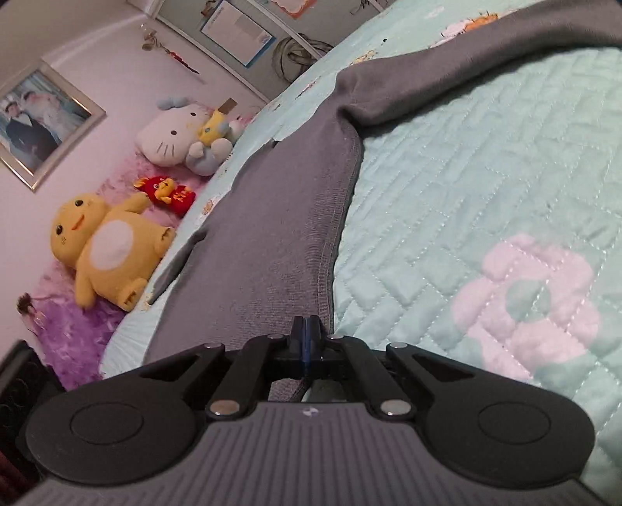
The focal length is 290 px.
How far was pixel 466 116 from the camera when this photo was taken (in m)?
0.15

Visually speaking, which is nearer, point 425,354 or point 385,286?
point 425,354

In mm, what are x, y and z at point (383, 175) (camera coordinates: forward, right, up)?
(182, 46, 52)

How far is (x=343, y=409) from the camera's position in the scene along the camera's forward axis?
0.06 meters

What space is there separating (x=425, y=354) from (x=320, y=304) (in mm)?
69

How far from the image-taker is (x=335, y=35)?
180.4cm

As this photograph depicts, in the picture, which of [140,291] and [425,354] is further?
[140,291]

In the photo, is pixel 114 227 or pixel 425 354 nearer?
pixel 425 354

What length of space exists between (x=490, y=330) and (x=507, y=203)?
0.174 feet

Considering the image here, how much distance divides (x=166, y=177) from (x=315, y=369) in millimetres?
1654

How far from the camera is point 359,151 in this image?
0.22 metres

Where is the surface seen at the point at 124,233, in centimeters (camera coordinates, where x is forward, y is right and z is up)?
(101.5, -77.5, 8.8)

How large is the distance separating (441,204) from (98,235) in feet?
4.23

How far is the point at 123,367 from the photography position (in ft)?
1.91

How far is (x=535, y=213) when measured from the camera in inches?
3.29

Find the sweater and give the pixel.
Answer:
(280,234)

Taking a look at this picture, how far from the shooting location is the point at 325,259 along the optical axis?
0.516ft

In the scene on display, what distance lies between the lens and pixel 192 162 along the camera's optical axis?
1448mm
